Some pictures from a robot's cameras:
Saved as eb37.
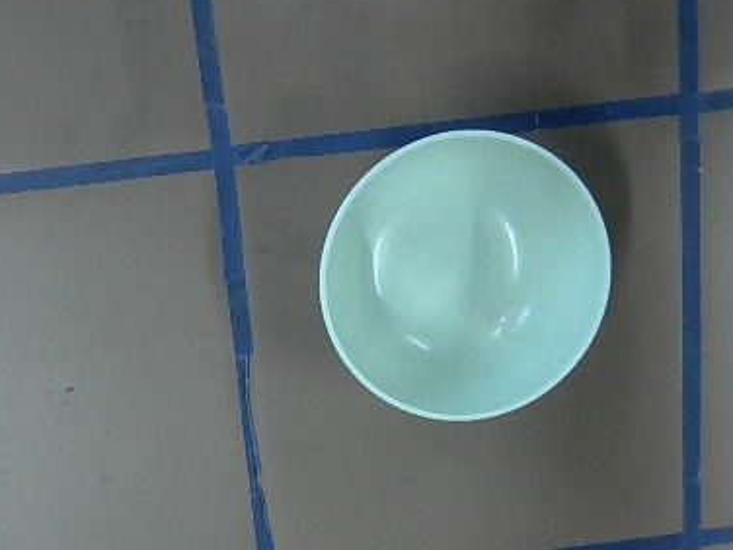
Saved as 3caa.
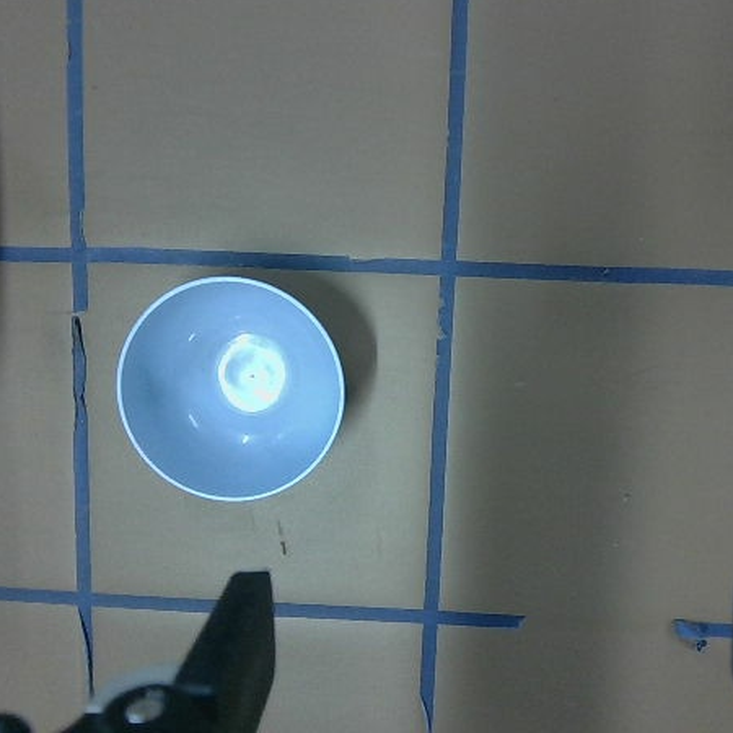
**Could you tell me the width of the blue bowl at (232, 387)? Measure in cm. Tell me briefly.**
That'd be about 13.4 cm.

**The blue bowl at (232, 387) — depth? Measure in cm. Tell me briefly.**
It's 50.1 cm away.

